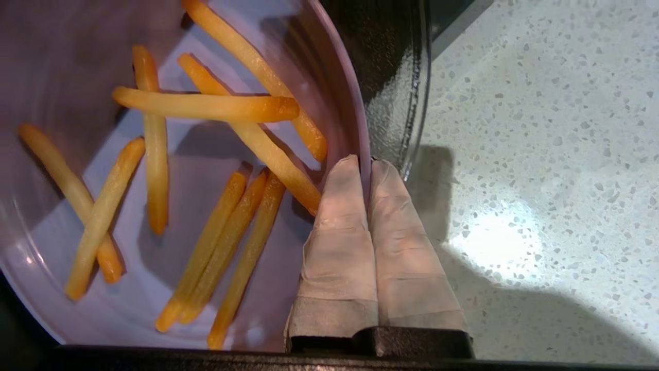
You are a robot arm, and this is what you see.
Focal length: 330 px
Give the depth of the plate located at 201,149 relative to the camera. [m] 0.169 metres
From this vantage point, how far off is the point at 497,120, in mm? 179 millimetres
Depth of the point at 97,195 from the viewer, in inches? 6.8 inches
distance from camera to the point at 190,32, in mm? 163 millimetres
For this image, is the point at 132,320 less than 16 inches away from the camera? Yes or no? yes
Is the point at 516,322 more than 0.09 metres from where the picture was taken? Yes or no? yes
